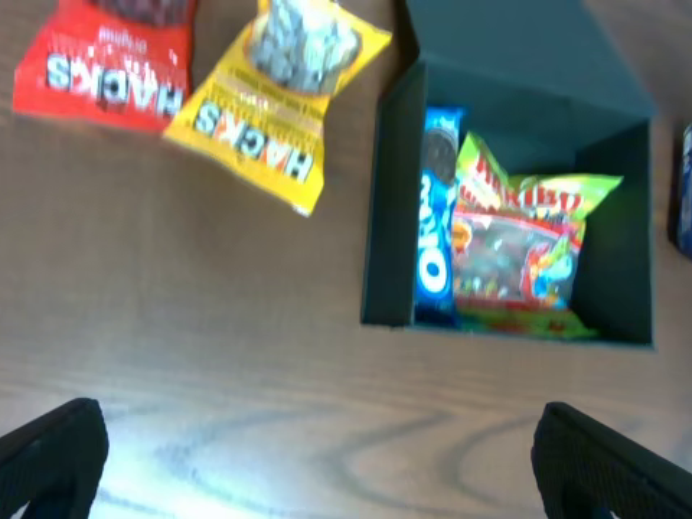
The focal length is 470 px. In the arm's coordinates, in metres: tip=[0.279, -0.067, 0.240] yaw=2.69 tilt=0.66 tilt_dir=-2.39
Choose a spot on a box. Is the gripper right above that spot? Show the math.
Box: pixel (519, 62)
Going straight down, the gripper lands at: (220, 357)
Gap right in the picture ≈ 0.203 m
Gap up in the picture ≈ 0.215 m
Picture right, in the arm's axes = (cos(yaw), sin(yaw)) = (cos(2.69), sin(2.69)) = (-0.900, 0.436)
Picture up, in the arm's axes = (-sin(yaw), cos(yaw)) = (-0.436, -0.900)
Move = gap right × picture right + gap up × picture up = 0.203 × (-0.900, 0.436) + 0.215 × (-0.436, -0.900) = (-0.276, -0.105) m
Goal = tip + move = (0.279, -0.067) + (-0.276, -0.105) = (0.003, -0.172) m
Length of the move = √((-0.276)² + (-0.105)²) = 0.295 m
Lined up (within 0.02 m)? 0.295 ≥ 0.02, so no
